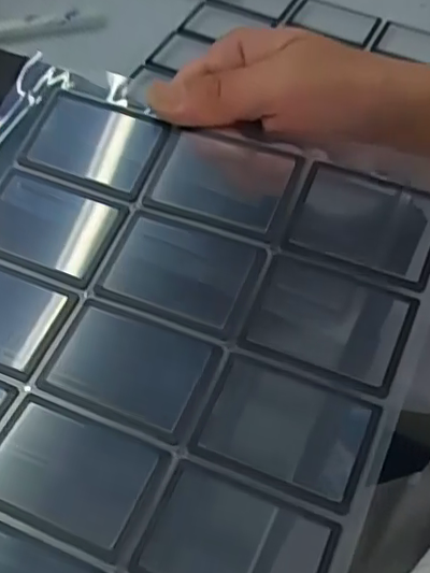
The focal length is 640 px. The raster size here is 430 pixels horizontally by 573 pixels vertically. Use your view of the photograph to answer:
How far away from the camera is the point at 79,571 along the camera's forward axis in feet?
0.64

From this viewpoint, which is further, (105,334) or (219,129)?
(219,129)

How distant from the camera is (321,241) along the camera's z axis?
35.1 centimetres

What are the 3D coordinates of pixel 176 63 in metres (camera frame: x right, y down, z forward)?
(-0.027, -0.154, 0.469)

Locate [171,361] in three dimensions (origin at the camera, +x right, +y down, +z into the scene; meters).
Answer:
(-0.017, 0.030, 0.250)

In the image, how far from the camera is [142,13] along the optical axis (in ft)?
1.70

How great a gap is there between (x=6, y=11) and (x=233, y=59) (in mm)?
311

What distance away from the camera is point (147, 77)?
44.0 centimetres

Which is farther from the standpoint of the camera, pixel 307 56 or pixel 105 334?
pixel 307 56

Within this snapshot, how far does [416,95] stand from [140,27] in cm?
29.4

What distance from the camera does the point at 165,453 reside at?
224 millimetres

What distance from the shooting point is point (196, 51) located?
1.536 ft

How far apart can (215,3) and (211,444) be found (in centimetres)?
33.5

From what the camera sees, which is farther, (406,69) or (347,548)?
(406,69)

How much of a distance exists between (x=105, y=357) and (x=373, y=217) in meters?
0.16

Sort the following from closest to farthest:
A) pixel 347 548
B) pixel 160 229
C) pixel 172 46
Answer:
1. pixel 347 548
2. pixel 160 229
3. pixel 172 46

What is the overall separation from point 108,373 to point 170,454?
0.05m

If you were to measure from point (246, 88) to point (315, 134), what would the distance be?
36 mm

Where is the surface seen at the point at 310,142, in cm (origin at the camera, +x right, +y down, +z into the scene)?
(4.3, -6.4, 29.9)

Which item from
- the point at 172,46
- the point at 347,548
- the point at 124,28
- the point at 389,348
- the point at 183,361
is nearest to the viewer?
the point at 347,548

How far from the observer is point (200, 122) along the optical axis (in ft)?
0.97

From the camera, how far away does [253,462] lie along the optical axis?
31.9 cm

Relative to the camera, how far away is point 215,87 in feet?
0.96
